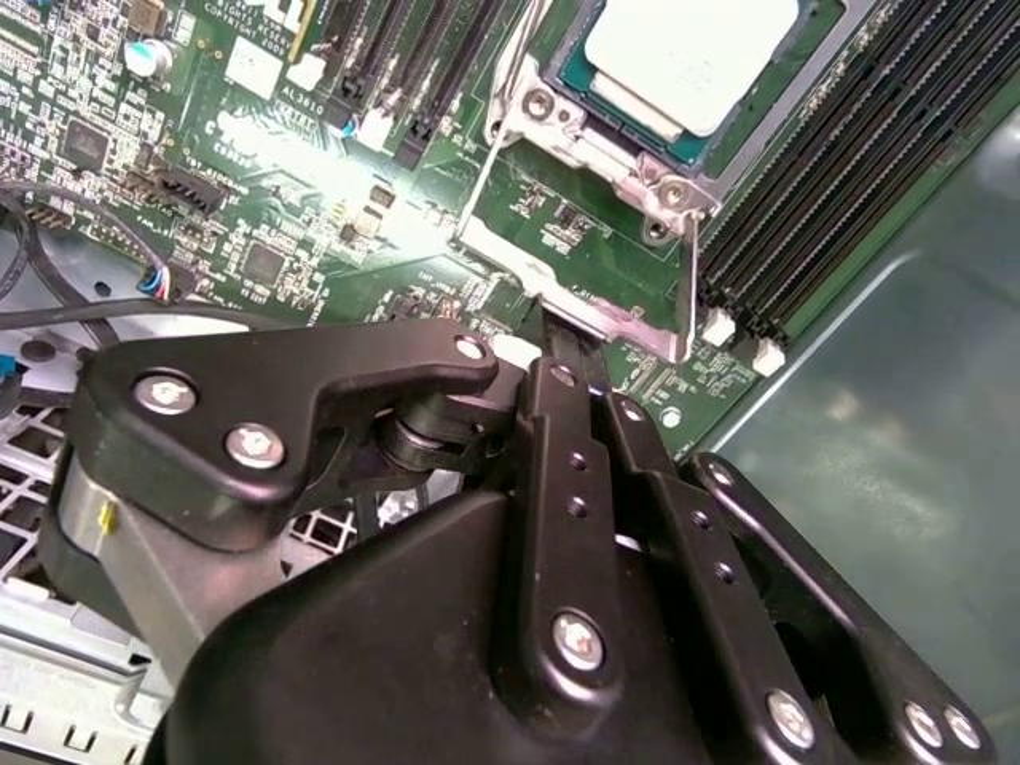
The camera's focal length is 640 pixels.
For this image, determine the depth of the chip at column 86, row 144. I need it in mm. Number only.
183

Ignore everything else; how wide is the chip at column 86, row 144 (mm)? Number only.
12

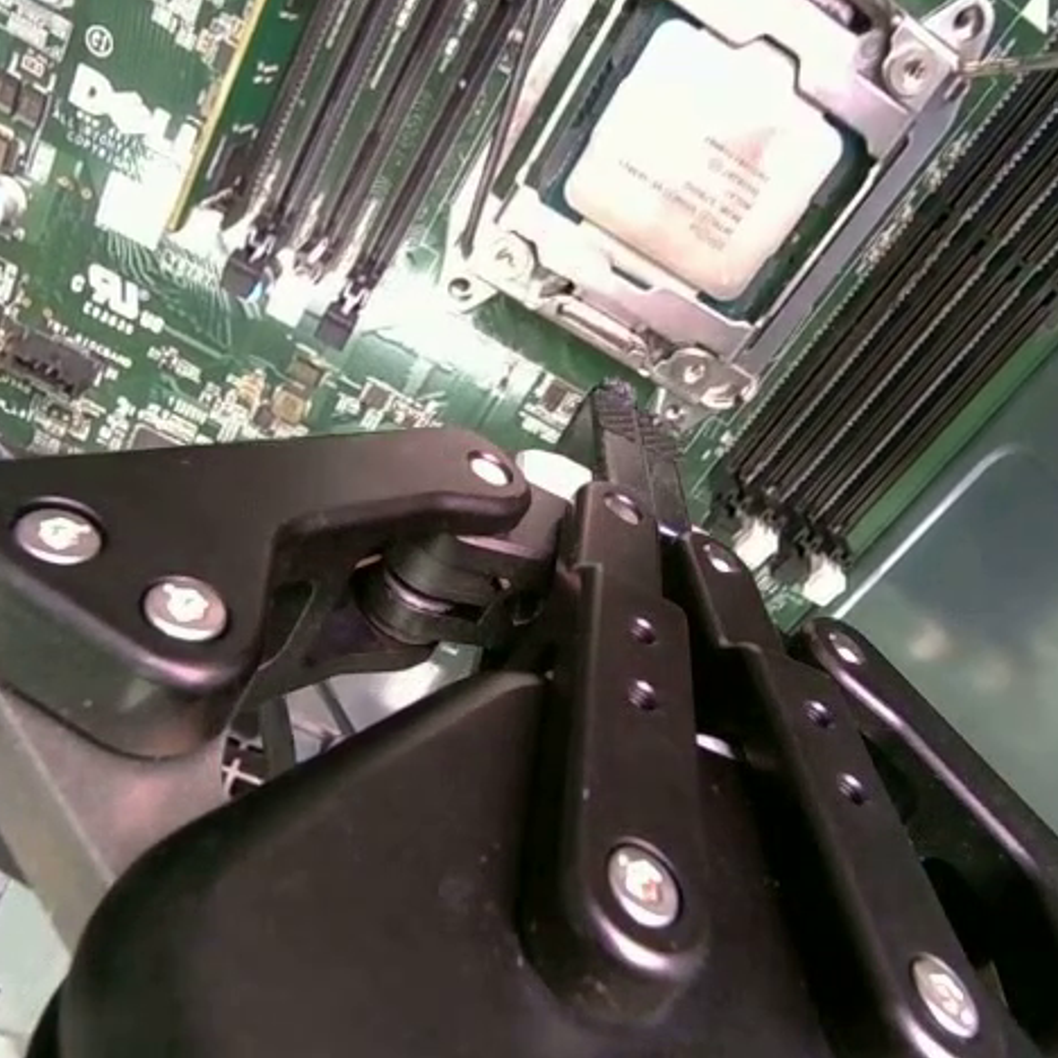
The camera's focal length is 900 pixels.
For this image, determine the depth of the chip at column 706, row 161. I need it in mm. Number only.
171

